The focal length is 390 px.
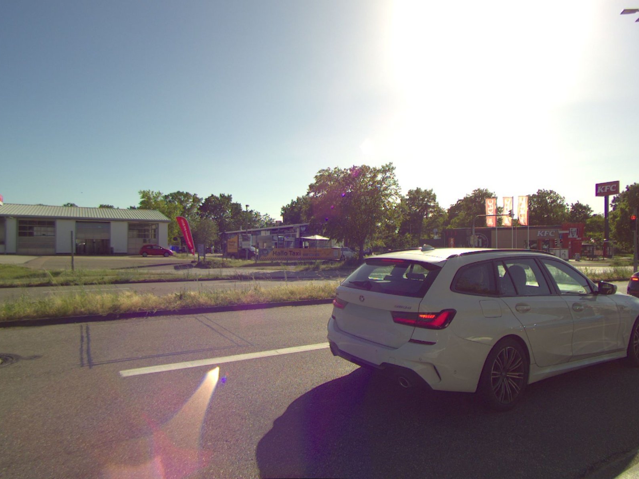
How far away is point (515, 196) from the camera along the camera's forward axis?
186 feet

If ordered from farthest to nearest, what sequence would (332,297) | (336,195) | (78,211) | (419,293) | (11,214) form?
1. (78,211)
2. (11,214)
3. (336,195)
4. (332,297)
5. (419,293)

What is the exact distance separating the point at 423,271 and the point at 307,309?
18.2 ft

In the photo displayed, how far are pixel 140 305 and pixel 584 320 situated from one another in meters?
7.53

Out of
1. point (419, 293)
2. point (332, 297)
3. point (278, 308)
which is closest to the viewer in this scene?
point (419, 293)

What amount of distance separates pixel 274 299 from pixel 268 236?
143 feet

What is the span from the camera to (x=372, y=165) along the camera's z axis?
33.8 m

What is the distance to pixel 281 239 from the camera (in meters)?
41.8

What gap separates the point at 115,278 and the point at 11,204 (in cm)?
4640

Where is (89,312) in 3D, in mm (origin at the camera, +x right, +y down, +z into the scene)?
(-4405, 1343, 7383)

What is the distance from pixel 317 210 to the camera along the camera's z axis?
100 feet

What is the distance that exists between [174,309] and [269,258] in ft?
86.2

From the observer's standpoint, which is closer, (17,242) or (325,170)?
(325,170)

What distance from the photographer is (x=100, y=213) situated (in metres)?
50.6

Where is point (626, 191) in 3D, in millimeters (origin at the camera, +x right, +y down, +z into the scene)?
(46089, -6947, 60597)

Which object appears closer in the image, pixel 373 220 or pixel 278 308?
pixel 278 308

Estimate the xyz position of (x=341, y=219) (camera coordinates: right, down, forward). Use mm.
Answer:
(1696, -1493, 30294)

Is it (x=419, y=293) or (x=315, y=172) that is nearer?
(x=419, y=293)

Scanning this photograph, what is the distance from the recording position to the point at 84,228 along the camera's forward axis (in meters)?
49.4

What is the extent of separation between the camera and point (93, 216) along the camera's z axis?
162 ft

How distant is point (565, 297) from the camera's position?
4.32 meters

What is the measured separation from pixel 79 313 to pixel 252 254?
30.2 m

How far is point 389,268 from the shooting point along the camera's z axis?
393cm
